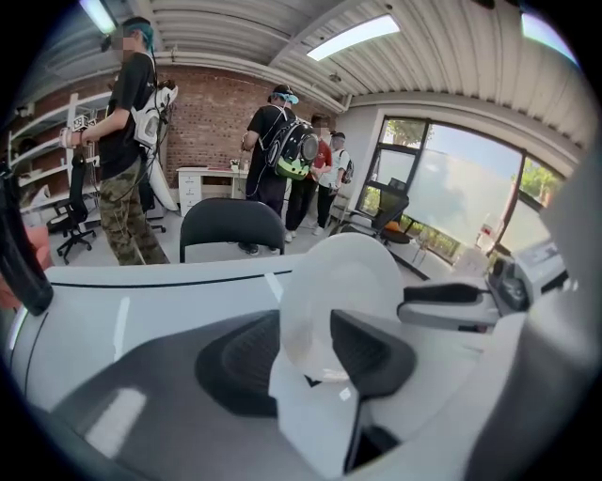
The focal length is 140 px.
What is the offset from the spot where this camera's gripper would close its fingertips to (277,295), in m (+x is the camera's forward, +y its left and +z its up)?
(0.094, 0.050, -0.029)

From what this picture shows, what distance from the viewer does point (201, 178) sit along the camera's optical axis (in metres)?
1.813

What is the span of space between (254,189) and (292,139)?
488 millimetres

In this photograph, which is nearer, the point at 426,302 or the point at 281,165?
the point at 426,302

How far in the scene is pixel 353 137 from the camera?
2564 mm

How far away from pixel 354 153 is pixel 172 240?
3.445 metres

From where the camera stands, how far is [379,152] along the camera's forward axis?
2.491m

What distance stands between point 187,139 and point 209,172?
83.5 cm

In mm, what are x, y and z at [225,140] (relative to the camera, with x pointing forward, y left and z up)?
(1979, 1383, 1758)

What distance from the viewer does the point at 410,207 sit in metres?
2.170

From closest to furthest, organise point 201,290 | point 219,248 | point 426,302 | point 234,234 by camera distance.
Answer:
point 426,302 → point 201,290 → point 234,234 → point 219,248

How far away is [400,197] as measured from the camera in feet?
6.116

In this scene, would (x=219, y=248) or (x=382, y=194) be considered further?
(x=382, y=194)

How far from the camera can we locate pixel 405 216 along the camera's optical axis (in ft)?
7.334

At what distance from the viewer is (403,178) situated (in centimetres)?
222.9

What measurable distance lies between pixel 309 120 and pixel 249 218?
10.423 feet

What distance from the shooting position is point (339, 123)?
2.750 meters

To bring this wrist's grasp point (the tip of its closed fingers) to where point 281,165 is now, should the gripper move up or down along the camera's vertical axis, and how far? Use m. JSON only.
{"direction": "up", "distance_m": 0.568}

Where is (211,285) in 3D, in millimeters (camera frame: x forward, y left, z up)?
(184, 139, -66)

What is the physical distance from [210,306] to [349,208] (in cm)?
311.5

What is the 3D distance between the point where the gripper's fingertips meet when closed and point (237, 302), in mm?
124

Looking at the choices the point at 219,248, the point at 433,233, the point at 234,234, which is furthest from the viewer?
the point at 433,233

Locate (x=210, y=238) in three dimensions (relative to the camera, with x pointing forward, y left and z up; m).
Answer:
(0.513, 0.382, 0.011)

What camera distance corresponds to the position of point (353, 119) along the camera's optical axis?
2465 millimetres

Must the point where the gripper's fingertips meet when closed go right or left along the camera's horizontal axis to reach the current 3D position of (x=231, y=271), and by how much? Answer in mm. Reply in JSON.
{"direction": "left", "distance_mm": 129}

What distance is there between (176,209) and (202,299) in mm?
2842
